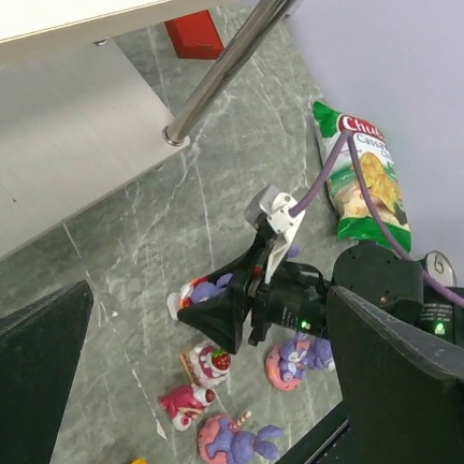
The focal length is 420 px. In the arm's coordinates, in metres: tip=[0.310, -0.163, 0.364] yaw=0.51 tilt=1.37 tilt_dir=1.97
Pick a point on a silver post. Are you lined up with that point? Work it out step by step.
Silver post: pixel (275, 3)
Spot straight below the gripper: (43, 391)
Offset right in the image ≈ 0.083 m
Offset up in the image ≈ 0.293 m
Image right, in the arm's axes = (cos(yaw), sin(yaw)) = (cos(0.51), sin(0.51)) = (0.873, 0.488)
Image up, in the arm's axes = (-sin(yaw), cos(yaw)) = (-0.488, 0.873)
Move = offset right × image right + offset up × image up = 0.083 × (0.873, 0.488) + 0.293 × (-0.488, 0.873) = (-0.071, 0.296) m
Goal = tip + move = (0.310, -0.163) + (-0.071, 0.296) = (0.239, 0.133) m
Distance to move = √((-0.071)² + 0.296²) = 0.304 m
Lined up (within 0.02 m)? 0.304 ≥ 0.02, so no
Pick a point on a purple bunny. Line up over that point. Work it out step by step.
Purple bunny: pixel (240, 445)
Spot straight below the gripper: (43, 391)
Offset right in the image ≈ 0.207 m
Offset up in the image ≈ -0.045 m
Image right, in the arm's axes = (cos(yaw), sin(yaw)) = (cos(0.51), sin(0.51)) = (0.873, 0.488)
Image up, in the arm's axes = (-sin(yaw), cos(yaw)) = (-0.488, 0.873)
Move = offset right × image right + offset up × image up = 0.207 × (0.873, 0.488) + (-0.045) × (-0.488, 0.873) = (0.203, 0.062) m
Goal = tip + move = (0.310, -0.163) + (0.203, 0.062) = (0.513, -0.101) m
Distance to move = √(0.203² + 0.062²) = 0.212 m
Lined up before moving (within 0.02 m)? 0.212 ≥ 0.02, so no
